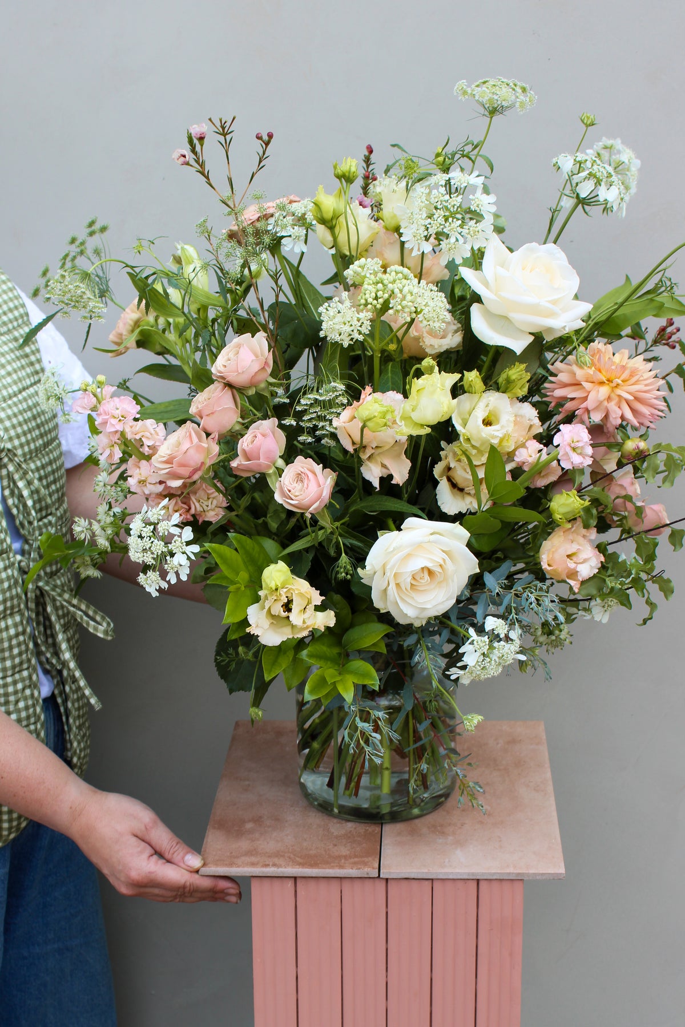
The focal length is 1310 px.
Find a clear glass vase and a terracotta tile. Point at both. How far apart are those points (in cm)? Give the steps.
Clear glass vase: pixel (381, 747), depth ≈ 117.2 cm
Terracotta tile: pixel (502, 824), depth ≈ 124.2 cm
Gap across the image ≈ 14.5 cm
Depth gap = 124.2 - 117.2 = 7.0 cm
Distance = √(gap across the image² + depth gap²) = √(14.5² + 7.0²) = 16.1 cm
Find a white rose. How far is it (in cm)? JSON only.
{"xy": [524, 295], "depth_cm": 102.2}
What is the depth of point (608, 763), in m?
1.536
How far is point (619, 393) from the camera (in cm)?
106.0
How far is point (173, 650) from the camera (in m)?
1.587
